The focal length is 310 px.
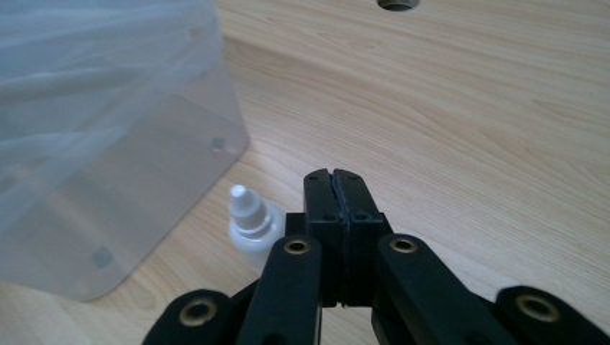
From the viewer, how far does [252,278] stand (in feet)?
0.65

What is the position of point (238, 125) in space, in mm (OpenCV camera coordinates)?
(-51, -36, 241)

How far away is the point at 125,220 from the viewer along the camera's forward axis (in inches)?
7.34

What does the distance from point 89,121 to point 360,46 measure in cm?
26.6

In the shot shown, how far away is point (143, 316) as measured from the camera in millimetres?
191

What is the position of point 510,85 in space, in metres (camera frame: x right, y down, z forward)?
(0.181, -0.077, 0.274)

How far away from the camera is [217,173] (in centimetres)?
24.3

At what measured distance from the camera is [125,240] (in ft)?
0.63

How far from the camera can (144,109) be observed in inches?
6.47

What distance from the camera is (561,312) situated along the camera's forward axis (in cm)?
5.3

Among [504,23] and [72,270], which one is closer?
[72,270]

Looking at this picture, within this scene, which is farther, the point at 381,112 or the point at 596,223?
the point at 381,112

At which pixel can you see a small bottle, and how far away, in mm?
[248,219], 144 mm

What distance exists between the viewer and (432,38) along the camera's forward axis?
0.32 meters

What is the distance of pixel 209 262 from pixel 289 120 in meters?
0.14

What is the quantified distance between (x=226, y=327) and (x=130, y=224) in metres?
0.17

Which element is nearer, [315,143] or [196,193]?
[196,193]

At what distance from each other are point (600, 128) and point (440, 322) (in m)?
0.28
